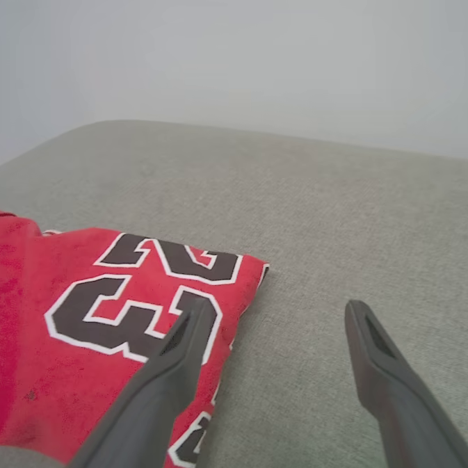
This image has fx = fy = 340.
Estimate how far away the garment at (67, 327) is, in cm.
18.0
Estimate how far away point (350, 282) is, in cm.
22.6
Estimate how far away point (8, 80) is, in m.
0.83
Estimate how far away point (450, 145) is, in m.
0.53
